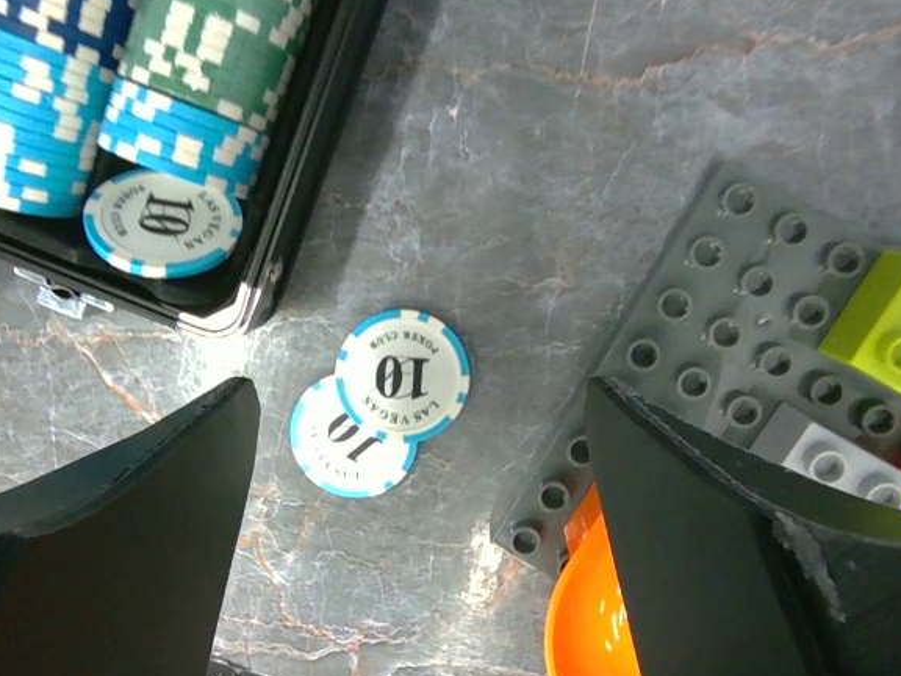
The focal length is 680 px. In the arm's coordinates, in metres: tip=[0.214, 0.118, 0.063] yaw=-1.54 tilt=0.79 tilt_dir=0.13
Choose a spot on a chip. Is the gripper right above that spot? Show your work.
Chip: pixel (404, 368)
Where the gripper would land: (440, 352)
Error right in the image ≈ -0.011 m
Error up in the image ≈ -0.006 m
Image right, in the arm's axes = (cos(yaw), sin(yaw)) = (cos(-1.54), sin(-1.54)) = (0.031, -1.000)
Image up, in the arm's axes = (-sin(yaw), cos(yaw)) = (1.000, 0.031)
Move = error right × image right + error up × image up = -0.011 × (0.031, -1.000) + (-0.006) × (1.000, 0.031) = (-0.006, 0.011) m
Goal = tip + move = (0.214, 0.118) + (-0.006, 0.011) = (0.208, 0.129) m
Distance to move = √((-0.006)² + 0.011²) = 0.013 m
Lined up (within 0.02 m)? 0.013 < 0.02, so yes
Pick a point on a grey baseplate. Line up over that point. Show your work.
Grey baseplate: pixel (759, 266)
Where the gripper would land: (440, 352)
Error right in the image ≈ 0.086 m
Error up in the image ≈ 0.025 m
Image right, in the arm's axes = (cos(yaw), sin(yaw)) = (cos(-1.54), sin(-1.54)) = (0.031, -1.000)
Image up, in the arm's axes = (-sin(yaw), cos(yaw)) = (1.000, 0.031)
Move = error right × image right + error up × image up = 0.086 × (0.031, -1.000) + 0.025 × (1.000, 0.031) = (0.028, -0.085) m
Goal = tip + move = (0.214, 0.118) + (0.028, -0.085) = (0.242, 0.033) m
Distance to move = √(0.028² + (-0.085)²) = 0.089 m
Lined up before the move (within 0.02 m)? 0.089 ≥ 0.02, so no
